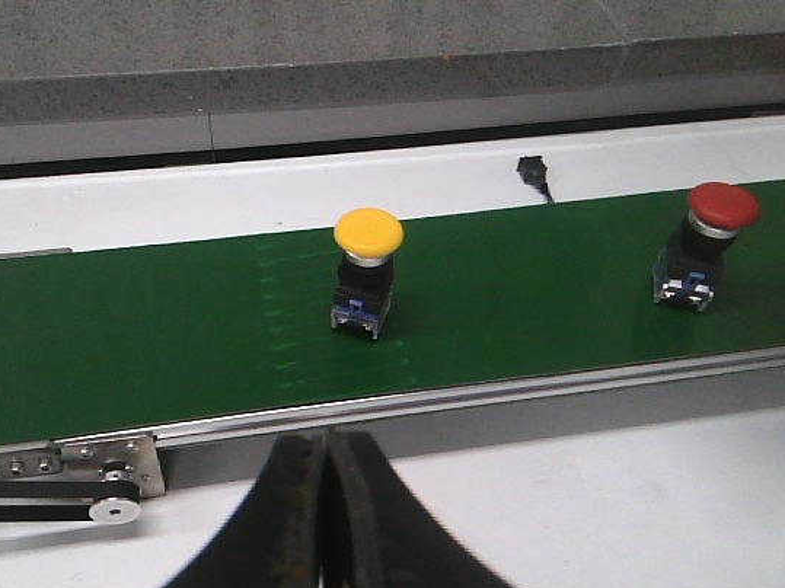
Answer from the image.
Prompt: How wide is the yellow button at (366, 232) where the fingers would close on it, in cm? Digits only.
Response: 3.7

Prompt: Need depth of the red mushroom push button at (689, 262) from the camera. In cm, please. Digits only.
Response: 42.4

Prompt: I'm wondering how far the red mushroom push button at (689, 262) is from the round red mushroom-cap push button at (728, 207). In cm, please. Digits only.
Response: 3.8

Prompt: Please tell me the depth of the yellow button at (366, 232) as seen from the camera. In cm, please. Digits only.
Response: 38.1

